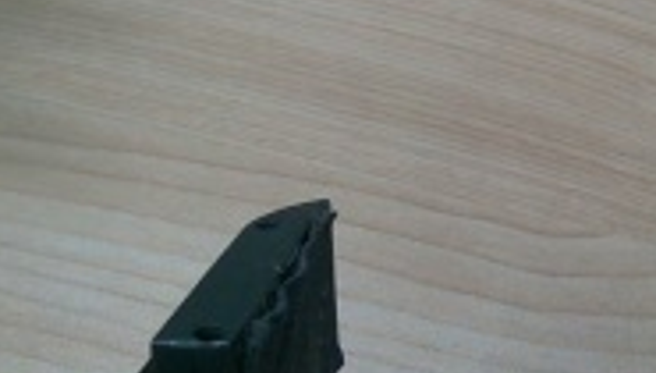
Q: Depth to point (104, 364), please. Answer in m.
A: 0.158 m
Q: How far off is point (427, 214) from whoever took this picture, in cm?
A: 17.0 cm
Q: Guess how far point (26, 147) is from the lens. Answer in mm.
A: 195 mm
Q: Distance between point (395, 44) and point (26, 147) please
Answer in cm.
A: 9.1 cm
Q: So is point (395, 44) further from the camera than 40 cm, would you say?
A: No
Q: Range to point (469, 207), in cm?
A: 16.9 cm
